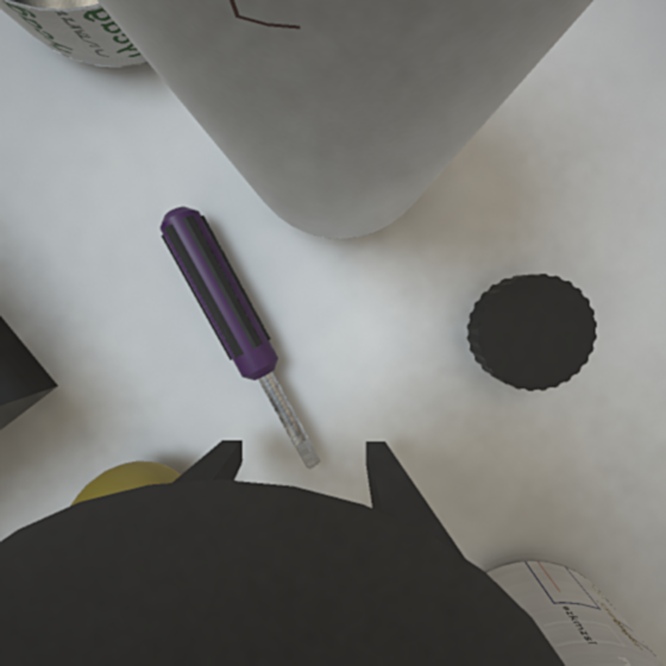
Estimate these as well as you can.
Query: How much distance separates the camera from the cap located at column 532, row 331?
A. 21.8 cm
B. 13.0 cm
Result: B
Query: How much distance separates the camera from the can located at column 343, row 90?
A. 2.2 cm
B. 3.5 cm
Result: B
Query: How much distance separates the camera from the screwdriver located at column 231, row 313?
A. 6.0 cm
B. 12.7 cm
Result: B
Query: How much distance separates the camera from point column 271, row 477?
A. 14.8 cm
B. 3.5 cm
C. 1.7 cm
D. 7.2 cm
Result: A
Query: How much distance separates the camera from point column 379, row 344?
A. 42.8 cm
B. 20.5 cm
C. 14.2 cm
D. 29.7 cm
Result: C
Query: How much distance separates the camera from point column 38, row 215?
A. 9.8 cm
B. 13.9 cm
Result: B
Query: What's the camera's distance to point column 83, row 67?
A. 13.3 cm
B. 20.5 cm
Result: A
